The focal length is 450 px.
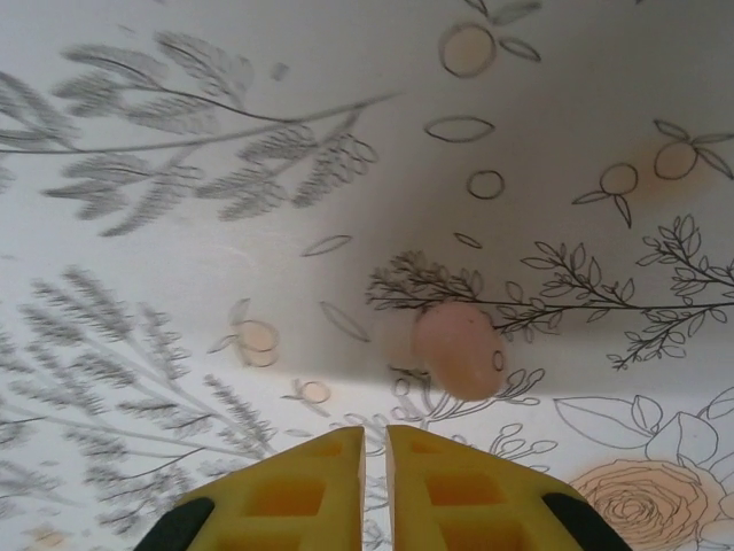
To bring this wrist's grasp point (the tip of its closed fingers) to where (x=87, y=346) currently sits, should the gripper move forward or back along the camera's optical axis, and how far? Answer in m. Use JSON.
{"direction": "forward", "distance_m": 0.020}

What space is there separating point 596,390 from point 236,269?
0.085 m

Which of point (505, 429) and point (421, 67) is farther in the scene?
point (505, 429)

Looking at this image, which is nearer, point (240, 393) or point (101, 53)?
point (101, 53)

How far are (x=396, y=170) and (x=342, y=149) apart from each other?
1.1cm

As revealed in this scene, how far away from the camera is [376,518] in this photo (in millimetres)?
132

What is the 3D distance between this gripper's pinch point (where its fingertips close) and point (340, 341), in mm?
24

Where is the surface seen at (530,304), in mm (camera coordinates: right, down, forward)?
(33, 6, 92)

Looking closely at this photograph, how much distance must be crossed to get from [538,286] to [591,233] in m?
0.014

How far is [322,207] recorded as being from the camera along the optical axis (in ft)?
0.287

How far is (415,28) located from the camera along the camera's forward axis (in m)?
0.071

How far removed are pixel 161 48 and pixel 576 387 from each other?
108 mm

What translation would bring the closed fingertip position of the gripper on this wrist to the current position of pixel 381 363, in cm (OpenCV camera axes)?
(0.1, -1.5, 1.1)

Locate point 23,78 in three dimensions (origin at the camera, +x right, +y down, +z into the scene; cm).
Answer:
(-6.5, -3.7, 8.3)

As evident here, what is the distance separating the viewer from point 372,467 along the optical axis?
4.77 inches

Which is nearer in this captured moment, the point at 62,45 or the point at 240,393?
the point at 62,45

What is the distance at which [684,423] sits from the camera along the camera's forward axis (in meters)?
0.101

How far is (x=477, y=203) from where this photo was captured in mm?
83

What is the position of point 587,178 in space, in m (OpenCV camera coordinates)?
(0.039, -0.017, 0.079)

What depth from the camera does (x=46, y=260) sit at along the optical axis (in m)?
0.102

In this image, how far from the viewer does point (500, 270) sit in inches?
3.52

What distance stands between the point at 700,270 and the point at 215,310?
0.100m

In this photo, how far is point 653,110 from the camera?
0.072m

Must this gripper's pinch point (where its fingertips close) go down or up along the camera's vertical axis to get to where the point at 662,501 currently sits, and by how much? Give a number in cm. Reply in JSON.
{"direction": "down", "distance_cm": 2.3}
